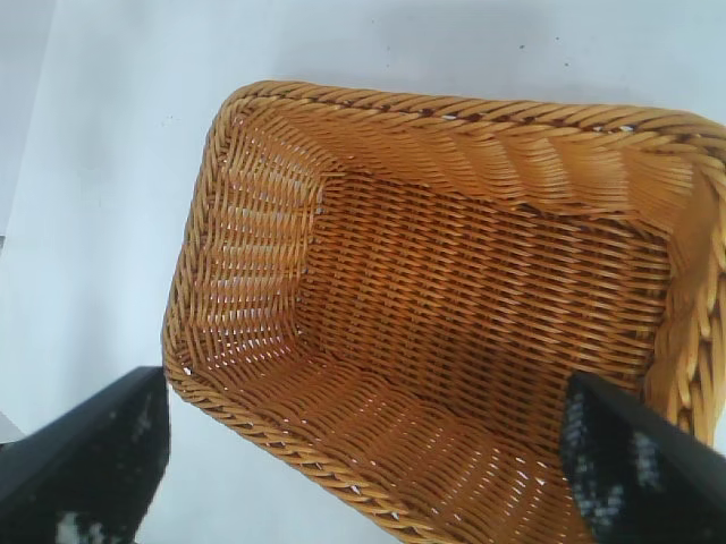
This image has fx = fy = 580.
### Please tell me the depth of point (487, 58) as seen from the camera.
approximately 324 millimeters

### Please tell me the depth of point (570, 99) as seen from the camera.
approximately 297 millimeters

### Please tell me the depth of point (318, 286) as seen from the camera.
approximately 383 millimeters

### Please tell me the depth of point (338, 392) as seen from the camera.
approximately 329 millimeters

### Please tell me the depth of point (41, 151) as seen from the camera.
approximately 611 millimeters

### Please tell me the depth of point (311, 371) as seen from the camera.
approximately 349 millimeters

